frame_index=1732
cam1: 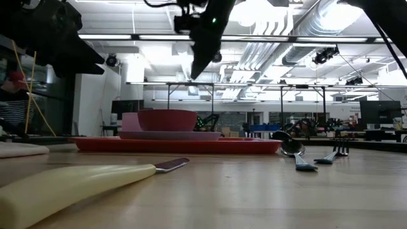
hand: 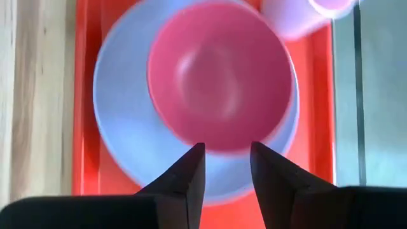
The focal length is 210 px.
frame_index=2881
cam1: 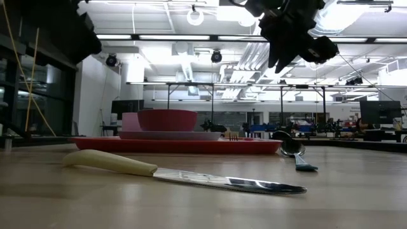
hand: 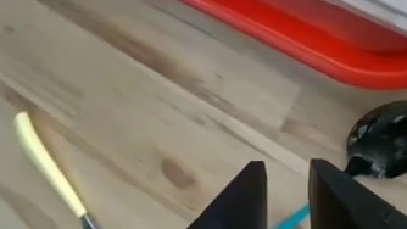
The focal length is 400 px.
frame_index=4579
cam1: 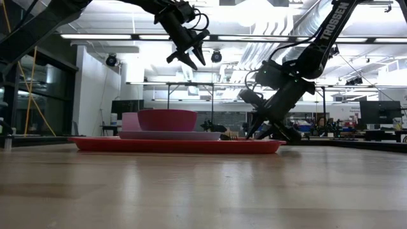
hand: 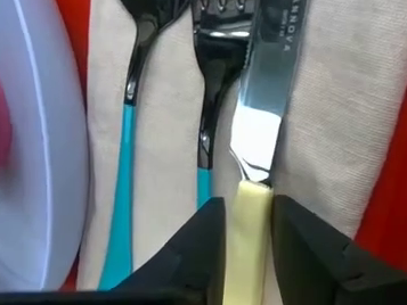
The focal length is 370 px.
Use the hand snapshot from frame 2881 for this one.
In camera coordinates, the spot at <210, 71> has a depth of 28.7 cm.
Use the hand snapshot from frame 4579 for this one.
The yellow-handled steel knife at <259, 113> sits 11.0 cm from the camera.
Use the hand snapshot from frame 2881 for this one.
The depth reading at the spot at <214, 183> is 30.0 cm.
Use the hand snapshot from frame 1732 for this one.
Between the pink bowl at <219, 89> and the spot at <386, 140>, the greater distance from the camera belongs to the spot at <386, 140>.
